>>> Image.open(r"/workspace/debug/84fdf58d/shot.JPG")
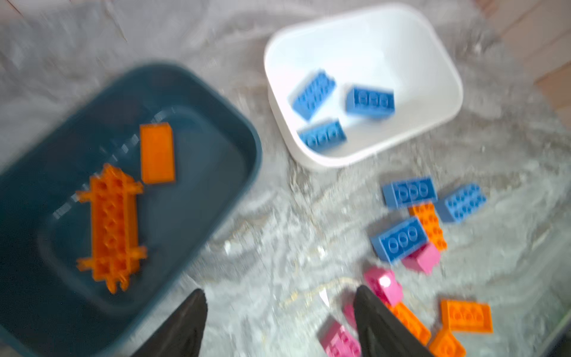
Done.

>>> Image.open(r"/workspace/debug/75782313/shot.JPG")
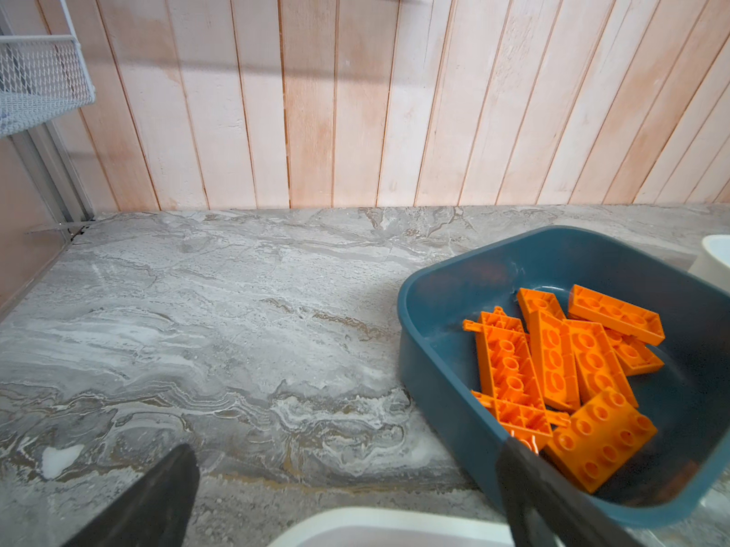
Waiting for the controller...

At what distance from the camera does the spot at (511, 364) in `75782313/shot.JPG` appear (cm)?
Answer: 22.9
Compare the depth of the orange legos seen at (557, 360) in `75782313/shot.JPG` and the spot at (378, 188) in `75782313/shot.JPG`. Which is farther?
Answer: spot at (378, 188) in `75782313/shot.JPG`
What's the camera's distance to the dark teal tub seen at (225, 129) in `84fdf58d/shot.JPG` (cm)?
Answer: 24.7
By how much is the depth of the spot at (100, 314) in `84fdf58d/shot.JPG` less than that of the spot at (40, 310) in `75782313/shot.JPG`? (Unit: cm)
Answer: 4.9
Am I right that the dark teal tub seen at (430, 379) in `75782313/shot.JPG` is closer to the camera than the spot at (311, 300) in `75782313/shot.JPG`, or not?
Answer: yes
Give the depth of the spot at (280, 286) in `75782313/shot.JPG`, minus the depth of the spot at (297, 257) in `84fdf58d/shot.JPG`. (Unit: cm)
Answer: 5.3
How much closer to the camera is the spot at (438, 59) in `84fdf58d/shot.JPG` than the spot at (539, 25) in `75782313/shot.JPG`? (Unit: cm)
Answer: 15.1
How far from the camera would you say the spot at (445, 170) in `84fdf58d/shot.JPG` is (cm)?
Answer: 31.1
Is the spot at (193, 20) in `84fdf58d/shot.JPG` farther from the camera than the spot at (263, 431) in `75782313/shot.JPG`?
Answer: yes
